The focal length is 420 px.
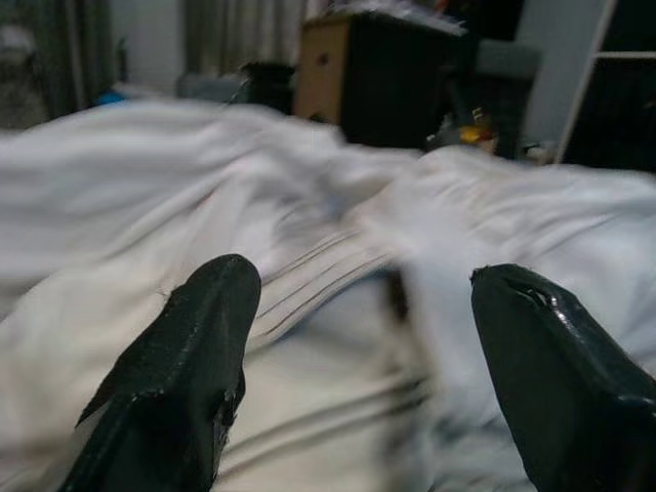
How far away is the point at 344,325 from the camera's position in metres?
0.16

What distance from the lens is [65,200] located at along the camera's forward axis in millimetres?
193

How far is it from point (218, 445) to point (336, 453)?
0.208 ft

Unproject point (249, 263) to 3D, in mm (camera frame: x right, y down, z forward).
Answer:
(-19, 4, 102)

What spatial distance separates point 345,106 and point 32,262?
30.20 inches

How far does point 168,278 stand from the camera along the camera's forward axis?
175mm

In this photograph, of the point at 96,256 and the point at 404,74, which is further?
the point at 404,74

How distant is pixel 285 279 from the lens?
172 mm

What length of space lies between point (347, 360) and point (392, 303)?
32 mm

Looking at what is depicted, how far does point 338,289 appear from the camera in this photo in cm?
17.5

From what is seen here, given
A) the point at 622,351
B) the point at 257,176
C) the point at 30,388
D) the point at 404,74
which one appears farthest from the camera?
the point at 404,74

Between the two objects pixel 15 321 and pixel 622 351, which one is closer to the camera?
pixel 622 351

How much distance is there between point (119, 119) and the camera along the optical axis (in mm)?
243

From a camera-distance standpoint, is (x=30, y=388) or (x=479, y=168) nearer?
(x=30, y=388)

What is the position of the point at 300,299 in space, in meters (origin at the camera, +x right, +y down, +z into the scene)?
(-0.011, 0.022, 0.169)

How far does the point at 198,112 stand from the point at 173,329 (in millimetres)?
217

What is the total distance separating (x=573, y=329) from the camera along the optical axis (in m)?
0.07

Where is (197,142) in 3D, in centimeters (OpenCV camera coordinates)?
(-7.2, -5.7, 23.1)

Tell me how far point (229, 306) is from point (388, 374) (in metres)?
0.09

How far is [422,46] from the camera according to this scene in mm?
889

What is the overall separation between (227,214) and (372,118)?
0.76 m

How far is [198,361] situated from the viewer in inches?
2.58

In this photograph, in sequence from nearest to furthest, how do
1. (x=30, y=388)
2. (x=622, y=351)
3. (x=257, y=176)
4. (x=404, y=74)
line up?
(x=622, y=351) < (x=30, y=388) < (x=257, y=176) < (x=404, y=74)
